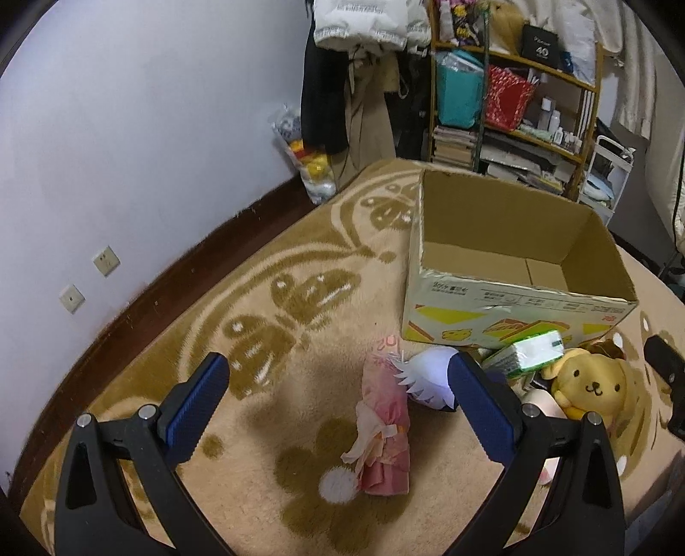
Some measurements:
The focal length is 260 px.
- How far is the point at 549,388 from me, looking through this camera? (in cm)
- around 17.6cm
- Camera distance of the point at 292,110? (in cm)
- around 95.3cm
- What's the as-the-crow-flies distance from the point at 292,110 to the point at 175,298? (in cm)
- around 92.4cm
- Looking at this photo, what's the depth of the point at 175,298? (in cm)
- around 92.2cm
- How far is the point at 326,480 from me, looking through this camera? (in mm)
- around 168mm
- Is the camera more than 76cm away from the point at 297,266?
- no
